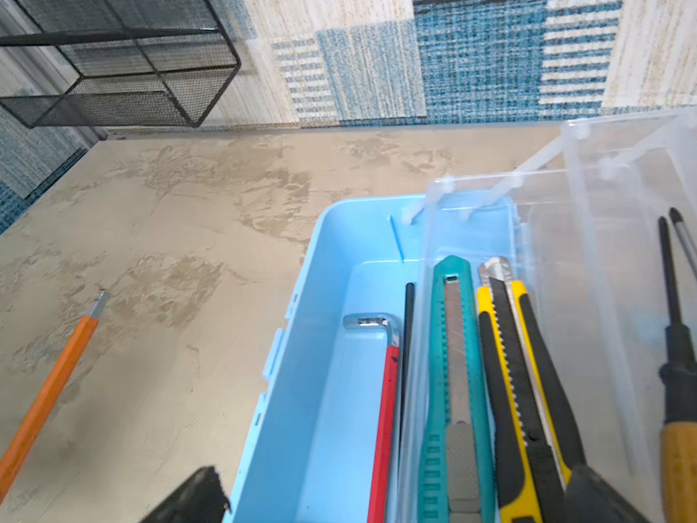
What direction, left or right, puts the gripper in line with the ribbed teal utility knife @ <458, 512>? I'm going with right.
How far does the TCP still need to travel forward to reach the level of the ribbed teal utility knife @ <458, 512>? 1.5 inches along the approach axis.
